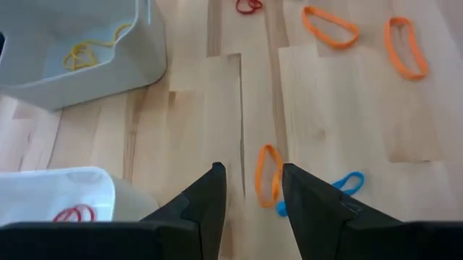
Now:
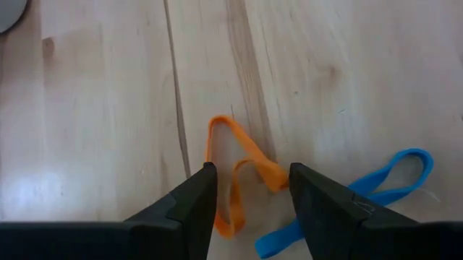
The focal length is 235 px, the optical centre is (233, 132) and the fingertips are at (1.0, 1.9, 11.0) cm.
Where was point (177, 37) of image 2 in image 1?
[245, 102]
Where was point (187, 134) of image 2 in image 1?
[245, 154]
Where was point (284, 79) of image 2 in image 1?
[298, 132]
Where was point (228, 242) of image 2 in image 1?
[264, 210]
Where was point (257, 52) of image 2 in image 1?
[286, 116]
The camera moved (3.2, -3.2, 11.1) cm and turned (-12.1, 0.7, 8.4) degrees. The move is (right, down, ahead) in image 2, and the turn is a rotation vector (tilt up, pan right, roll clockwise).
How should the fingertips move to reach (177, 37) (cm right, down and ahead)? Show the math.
In image 1: (245, 102)
Lens distortion: small
With the camera's turn undone = (245, 102) rotated by (12.1, -0.7, -8.4) degrees = (234, 48)
Shift in x = 234 - 177 = 57 px
Pixels from centre = 234 - 233 = 1 px
Depth = (focal length * move right - pixels from centre * move ahead) / shift = (235 * 3.2 - 1 * 11.1) / 57 = (752 - 11.1) / 57 = 740.9 / 57 = 13.0 cm
Right of the camera = (x - centre x) * depth / focal length = (177 - 233) * 13.0 / 235 = -3.1 cm
Down from the camera = (y - centre y) * depth / focal length = (37 - 132) * 13.0 / 235 = -5.3 cm
From the fingertips = (right, down, depth) - fingertips = (-3.1, -5.3, 13.0) - (1.0, 1.9, 11.0) = (-4.1, -7.2, 2.0) cm
Would closing now pinch that exact spot? no
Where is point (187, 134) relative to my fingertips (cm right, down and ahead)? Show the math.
In image 1: (245, 154)
Lens distortion: small
With the camera's turn undone = (245, 154) rotated by (12.1, -0.7, -8.4) degrees = (242, 103)
Shift in x = 242 - 187 = 55 px
Pixels from centre = 242 - 233 = 9 px
Depth = (focal length * move right - pixels from centre * move ahead) / shift = (235 * 3.2 - 9 * 11.1) / 55 = (752 - 99.9) / 55 = 652.1 / 55 = 11.9 cm
Right of the camera = (x - centre x) * depth / focal length = (187 - 233) * 11.9 / 235 = -2.3 cm
Down from the camera = (y - centre y) * depth / focal length = (134 - 132) * 11.9 / 235 = 0.1 cm
From the fingertips = (right, down, depth) - fingertips = (-2.3, 0.1, 11.9) - (1.0, 1.9, 11.0) = (-3.3, -1.8, 0.9) cm
Would closing now pinch that exact spot? maybe
